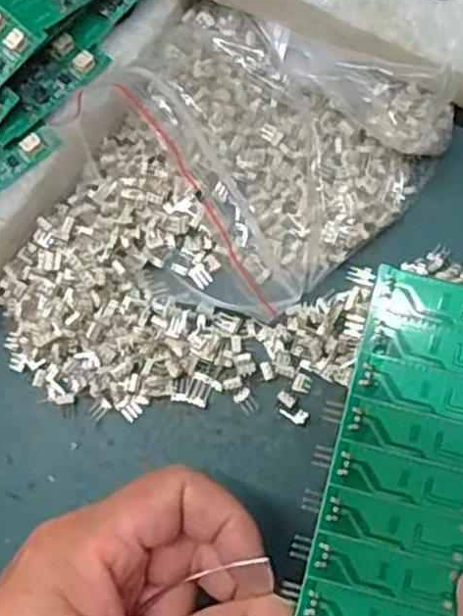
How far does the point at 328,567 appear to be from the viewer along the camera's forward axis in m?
0.226

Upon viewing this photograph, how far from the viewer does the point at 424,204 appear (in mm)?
328

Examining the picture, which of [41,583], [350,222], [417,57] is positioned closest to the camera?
[41,583]

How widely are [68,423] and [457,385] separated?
0.572 ft

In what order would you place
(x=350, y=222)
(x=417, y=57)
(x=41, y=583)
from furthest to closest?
(x=350, y=222), (x=417, y=57), (x=41, y=583)

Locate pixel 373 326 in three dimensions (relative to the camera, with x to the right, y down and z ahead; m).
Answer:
(0.045, 0.006, 0.228)

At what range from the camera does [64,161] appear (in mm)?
325

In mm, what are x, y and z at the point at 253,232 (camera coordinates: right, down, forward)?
(10, -35, 329)

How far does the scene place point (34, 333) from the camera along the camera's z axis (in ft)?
1.063

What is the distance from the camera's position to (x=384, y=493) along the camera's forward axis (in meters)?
0.225

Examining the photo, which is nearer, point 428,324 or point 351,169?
point 428,324

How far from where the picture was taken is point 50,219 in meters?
0.336

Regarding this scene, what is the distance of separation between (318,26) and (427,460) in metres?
0.179

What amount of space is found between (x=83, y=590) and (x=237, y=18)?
0.245 metres

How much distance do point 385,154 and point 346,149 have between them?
0.018 meters

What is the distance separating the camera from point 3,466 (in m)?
0.326

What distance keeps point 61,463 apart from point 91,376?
0.038 meters

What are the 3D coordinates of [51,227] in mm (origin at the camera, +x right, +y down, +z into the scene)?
(-82, -37, 334)

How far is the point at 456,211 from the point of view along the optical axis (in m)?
0.326

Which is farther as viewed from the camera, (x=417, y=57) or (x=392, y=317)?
(x=417, y=57)

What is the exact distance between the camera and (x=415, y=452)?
22.6cm

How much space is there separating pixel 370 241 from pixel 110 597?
7.11 inches

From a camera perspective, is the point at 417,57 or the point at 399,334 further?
the point at 417,57
